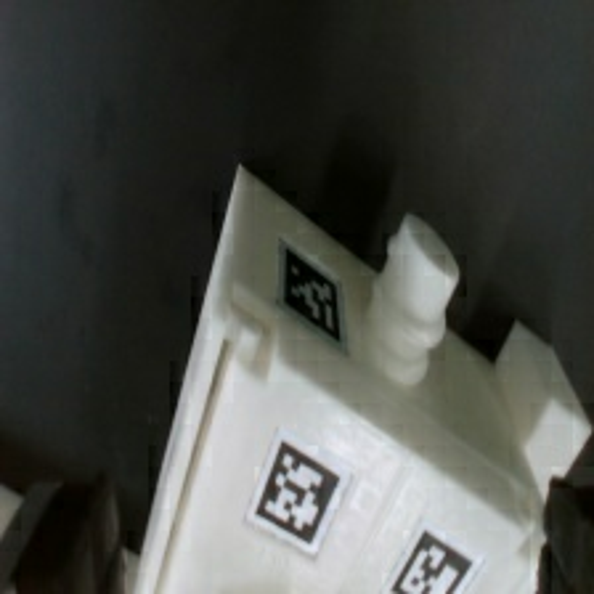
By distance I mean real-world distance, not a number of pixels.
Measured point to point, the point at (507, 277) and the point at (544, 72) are 4.7 centimeters apart.
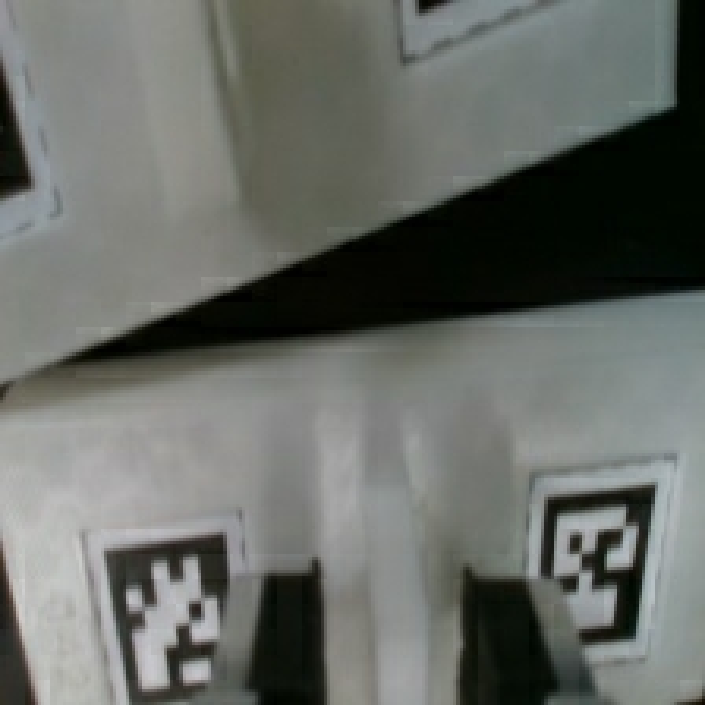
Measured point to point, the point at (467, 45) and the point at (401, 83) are 0.9 centimeters apart.
